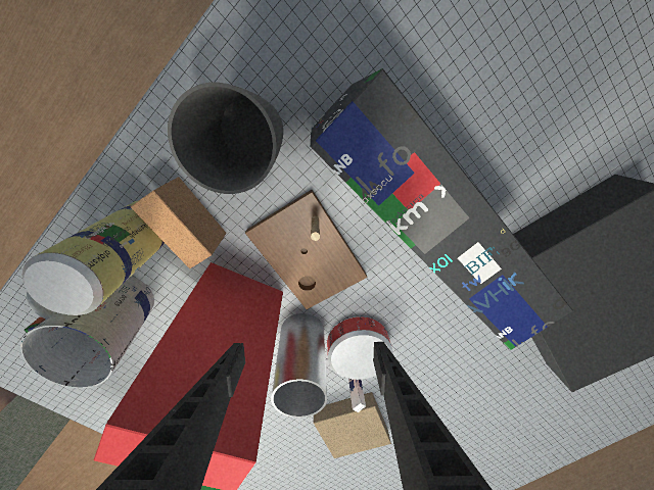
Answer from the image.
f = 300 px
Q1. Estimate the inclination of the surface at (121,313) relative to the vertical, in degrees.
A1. approx. 4 deg

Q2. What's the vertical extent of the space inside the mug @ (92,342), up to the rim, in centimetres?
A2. approx. 9.7 centimetres

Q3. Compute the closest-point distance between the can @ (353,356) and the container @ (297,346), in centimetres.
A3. approx. 0.6 centimetres

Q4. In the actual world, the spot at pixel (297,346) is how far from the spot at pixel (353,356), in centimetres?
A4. approx. 8.4 centimetres

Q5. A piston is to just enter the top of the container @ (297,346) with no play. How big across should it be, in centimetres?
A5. approx. 5.4 centimetres

